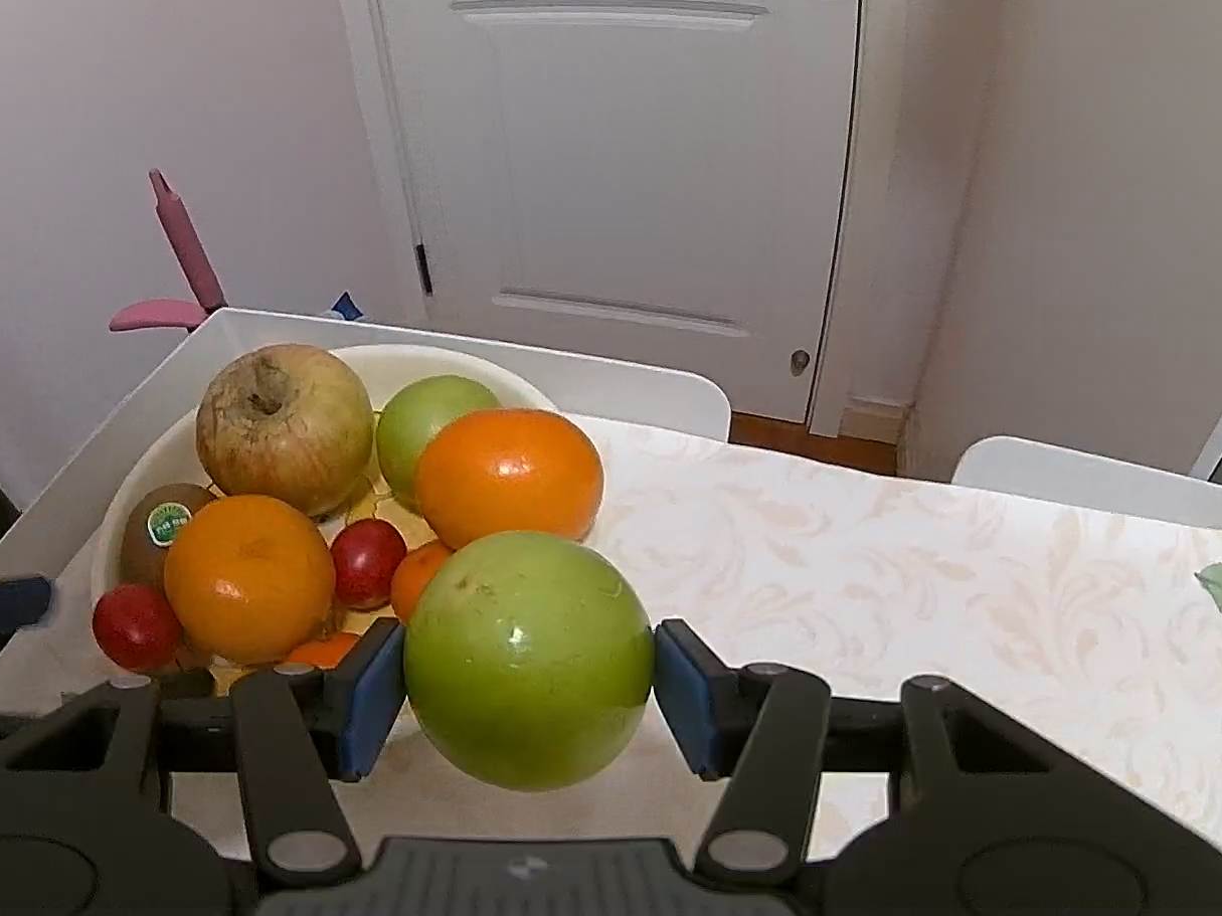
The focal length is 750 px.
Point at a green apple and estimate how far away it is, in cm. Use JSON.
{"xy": [528, 648], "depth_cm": 11.7}
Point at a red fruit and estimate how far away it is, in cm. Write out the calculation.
Location: (366, 552)
Edges: (345, 604), (381, 519)
Size in the image = sqrt((381 - 345)^2 + (604 - 519)^2) = 92 px
Actual size: about 3.3 cm
Distance = focal length * actual size / size in the image = 750 * 3.3 / 92 = 26.9 cm
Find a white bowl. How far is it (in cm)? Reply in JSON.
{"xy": [383, 366], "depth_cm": 34.1}
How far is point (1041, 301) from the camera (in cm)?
60.7
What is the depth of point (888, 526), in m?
0.28
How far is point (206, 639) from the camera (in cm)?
22.3
